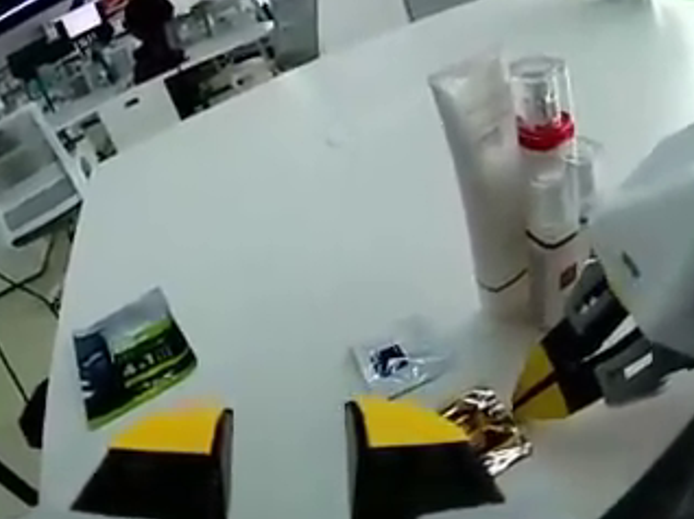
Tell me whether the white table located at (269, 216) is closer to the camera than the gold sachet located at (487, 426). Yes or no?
No.
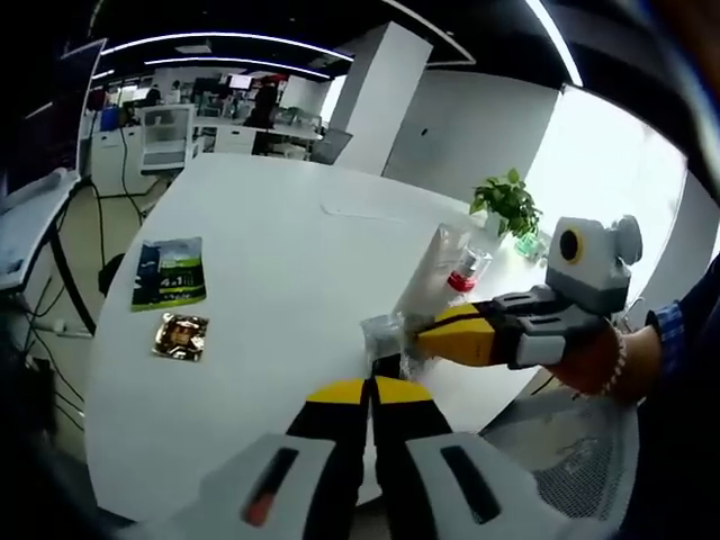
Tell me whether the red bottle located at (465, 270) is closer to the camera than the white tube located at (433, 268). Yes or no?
No.
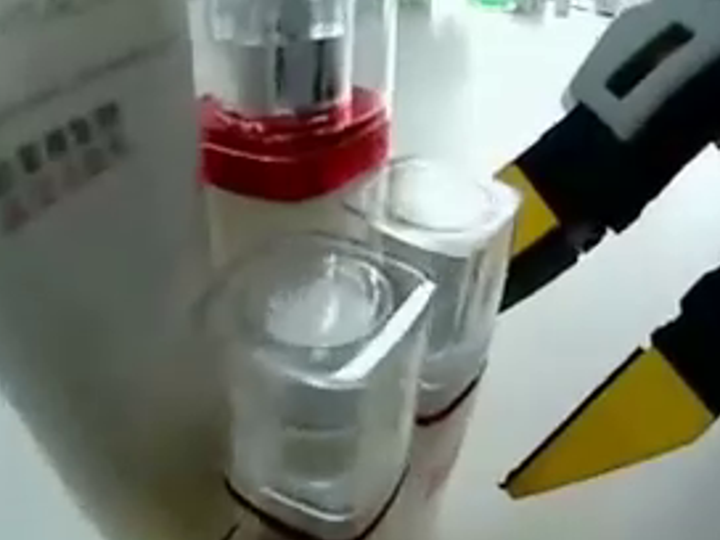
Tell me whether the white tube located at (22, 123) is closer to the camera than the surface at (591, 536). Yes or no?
Yes.
